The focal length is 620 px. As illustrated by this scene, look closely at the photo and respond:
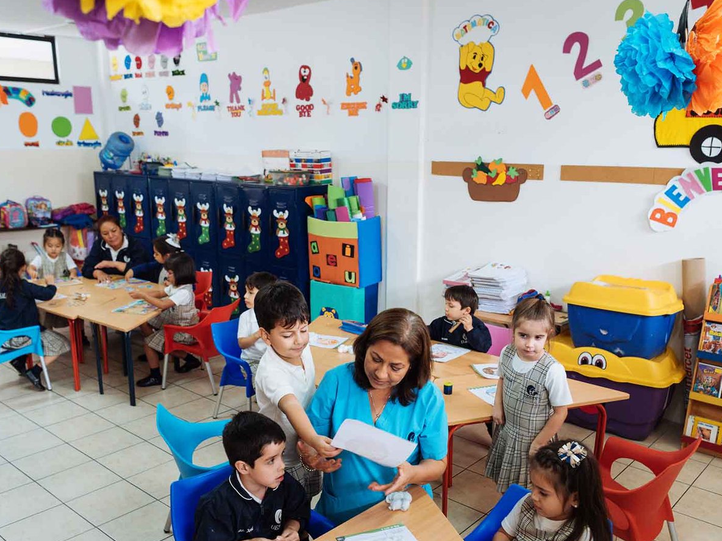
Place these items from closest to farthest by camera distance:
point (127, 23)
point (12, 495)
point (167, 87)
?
point (127, 23) < point (12, 495) < point (167, 87)

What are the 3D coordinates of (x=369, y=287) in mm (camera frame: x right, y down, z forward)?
(83, 164, 5786)

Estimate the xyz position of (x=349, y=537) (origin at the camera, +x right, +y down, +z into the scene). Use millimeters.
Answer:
(-35, 822, 1887)

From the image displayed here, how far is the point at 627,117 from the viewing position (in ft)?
14.1

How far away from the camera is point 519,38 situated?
4734mm

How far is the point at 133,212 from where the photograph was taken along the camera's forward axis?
7.67 metres

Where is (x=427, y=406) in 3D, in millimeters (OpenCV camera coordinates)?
(224, 459, 2077)

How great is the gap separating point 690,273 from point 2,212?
7500mm

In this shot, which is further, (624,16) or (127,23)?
(624,16)

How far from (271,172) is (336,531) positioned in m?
4.79

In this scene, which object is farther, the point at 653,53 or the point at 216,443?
the point at 216,443

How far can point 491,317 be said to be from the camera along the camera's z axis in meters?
4.63

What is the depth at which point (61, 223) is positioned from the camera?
26.3ft

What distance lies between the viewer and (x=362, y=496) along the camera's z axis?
214cm

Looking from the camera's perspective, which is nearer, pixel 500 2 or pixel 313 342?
pixel 313 342

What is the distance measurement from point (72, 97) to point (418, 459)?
779 centimetres

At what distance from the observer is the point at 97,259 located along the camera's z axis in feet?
19.4

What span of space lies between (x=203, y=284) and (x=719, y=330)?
4002 millimetres

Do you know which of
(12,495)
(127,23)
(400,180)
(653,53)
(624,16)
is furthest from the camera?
(400,180)

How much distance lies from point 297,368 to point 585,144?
3132 mm

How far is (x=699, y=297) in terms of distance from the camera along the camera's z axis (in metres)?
4.12

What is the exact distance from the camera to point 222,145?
714cm

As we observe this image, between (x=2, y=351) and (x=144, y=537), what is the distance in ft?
7.97
